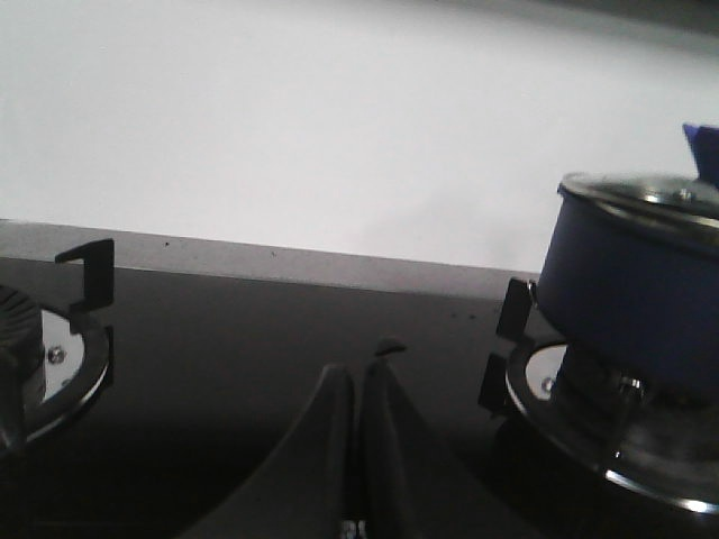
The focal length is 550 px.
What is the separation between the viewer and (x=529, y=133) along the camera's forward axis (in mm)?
573

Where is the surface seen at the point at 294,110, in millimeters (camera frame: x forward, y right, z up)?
(531, -62, 131)

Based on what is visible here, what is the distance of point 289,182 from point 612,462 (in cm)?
37.2

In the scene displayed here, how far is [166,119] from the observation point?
1.698 feet

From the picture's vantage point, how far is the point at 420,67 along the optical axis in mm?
534

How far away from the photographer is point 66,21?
0.476m

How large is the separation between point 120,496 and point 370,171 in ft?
1.255

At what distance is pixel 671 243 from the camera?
27.1 centimetres

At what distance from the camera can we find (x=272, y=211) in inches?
22.26

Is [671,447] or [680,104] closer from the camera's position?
[671,447]

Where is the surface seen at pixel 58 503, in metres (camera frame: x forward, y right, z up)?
(0.247, -0.133, -0.113)

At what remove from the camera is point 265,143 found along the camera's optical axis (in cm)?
53.9

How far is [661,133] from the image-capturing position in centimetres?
59.4

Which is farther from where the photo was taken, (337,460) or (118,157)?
(118,157)

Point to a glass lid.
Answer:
[646, 194]

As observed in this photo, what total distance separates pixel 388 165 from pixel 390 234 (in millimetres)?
75

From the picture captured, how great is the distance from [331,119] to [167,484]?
367 mm

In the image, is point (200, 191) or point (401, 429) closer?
point (401, 429)
